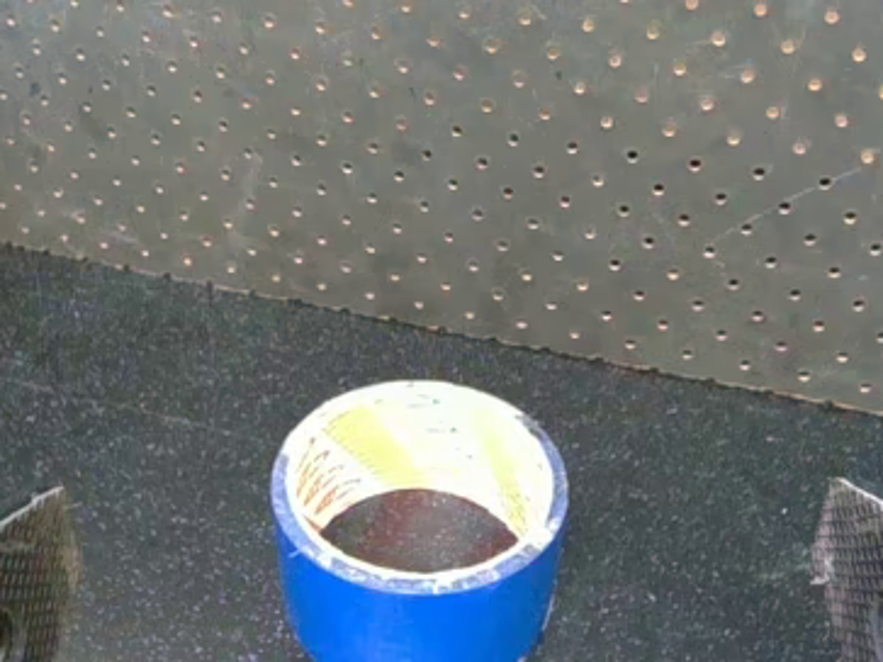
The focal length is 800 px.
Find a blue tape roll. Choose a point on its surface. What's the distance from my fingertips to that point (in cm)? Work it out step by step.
Where the fingertips would meet: pixel (450, 496), depth ≈ 9.9 cm
Blue tape roll: pixel (395, 624), depth ≈ 22.3 cm
Ahead = object depth − fingertip depth = 22.3 − 9.9 = 12.4 cm
Right of the fingertips ≈ -1.5 cm
Down from the fingertips ≈ 7.4 cm
Total distance = √(ahead² + right² + down²) = √(12.4² + (-1.5)² + 7.4²) = 14.5 cm
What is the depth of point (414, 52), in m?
0.346
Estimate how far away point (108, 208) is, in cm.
42.7
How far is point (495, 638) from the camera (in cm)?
23.4
